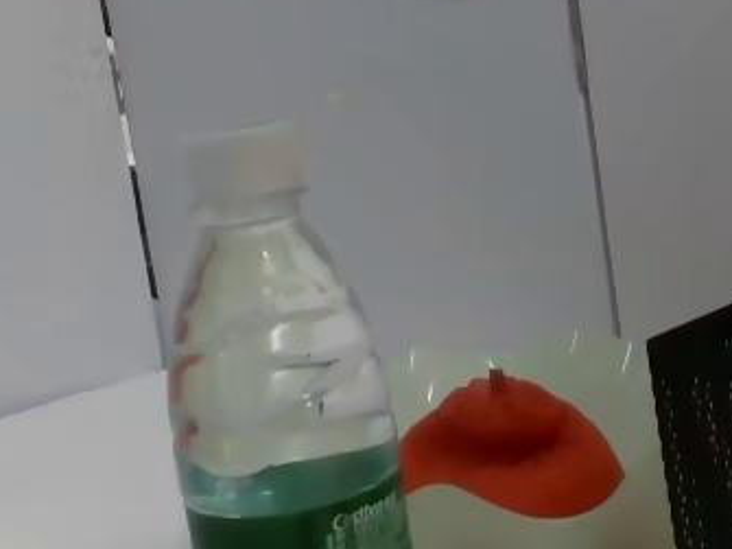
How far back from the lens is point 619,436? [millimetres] 543 mm.
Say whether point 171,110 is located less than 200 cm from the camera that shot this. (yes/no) Yes.
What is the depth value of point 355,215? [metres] 0.757 m.
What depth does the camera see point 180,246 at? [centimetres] 90.1 cm.
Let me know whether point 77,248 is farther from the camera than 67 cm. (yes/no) Yes.
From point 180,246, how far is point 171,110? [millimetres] 94 mm.
